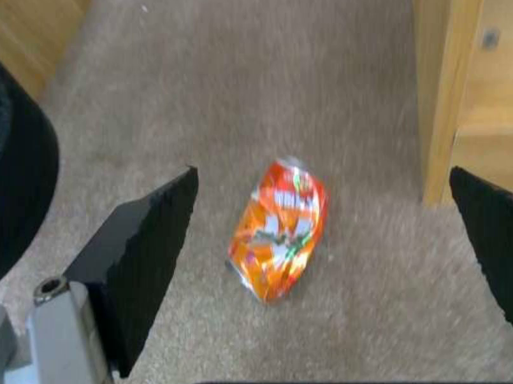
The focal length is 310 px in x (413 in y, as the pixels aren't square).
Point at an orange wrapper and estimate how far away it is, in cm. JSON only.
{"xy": [278, 234], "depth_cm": 30.9}
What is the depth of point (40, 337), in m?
0.06
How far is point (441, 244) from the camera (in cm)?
32.6
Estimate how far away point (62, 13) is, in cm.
63.7
